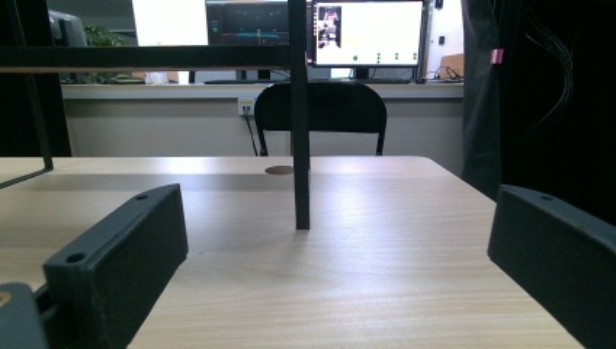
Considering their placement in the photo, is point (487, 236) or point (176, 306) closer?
point (176, 306)

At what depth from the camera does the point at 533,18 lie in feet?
3.717

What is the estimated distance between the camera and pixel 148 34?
12.293ft

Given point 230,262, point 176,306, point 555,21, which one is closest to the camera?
point 176,306

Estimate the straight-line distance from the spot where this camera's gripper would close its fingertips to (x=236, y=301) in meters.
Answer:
0.148

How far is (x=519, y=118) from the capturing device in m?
1.201

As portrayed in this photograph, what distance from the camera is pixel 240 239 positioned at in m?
0.305

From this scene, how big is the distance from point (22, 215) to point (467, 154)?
1.381 metres

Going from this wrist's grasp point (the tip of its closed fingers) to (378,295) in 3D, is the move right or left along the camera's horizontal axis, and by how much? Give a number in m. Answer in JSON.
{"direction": "right", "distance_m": 0.042}

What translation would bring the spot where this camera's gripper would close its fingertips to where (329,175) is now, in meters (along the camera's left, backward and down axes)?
(-0.025, -0.384, -0.005)

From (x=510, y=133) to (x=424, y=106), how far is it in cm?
39.8

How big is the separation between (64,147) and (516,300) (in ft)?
5.199

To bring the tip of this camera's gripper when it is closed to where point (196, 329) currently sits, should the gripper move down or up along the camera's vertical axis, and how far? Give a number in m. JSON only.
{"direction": "down", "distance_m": 0.090}

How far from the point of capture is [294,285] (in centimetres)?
23.8

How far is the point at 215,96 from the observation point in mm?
1529

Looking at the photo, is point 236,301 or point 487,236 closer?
point 236,301

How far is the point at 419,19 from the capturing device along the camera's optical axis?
1.660 metres

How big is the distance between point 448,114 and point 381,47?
1.734ft

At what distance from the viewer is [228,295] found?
0.741 feet

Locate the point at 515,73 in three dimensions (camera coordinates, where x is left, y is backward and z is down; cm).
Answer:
(-77.7, -117.4, -37.7)

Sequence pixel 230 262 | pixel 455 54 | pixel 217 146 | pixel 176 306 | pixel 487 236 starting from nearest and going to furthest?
pixel 176 306 < pixel 230 262 < pixel 487 236 < pixel 217 146 < pixel 455 54

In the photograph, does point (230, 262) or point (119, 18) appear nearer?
point (230, 262)

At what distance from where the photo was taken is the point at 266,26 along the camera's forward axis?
1.743 m

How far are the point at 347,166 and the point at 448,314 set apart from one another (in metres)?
0.351

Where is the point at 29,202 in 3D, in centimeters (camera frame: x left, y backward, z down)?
(34.7, -39.2, 3.6)

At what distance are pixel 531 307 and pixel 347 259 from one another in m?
0.132

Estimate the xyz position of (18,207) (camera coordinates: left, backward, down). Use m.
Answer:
(0.349, -0.379, 0.040)
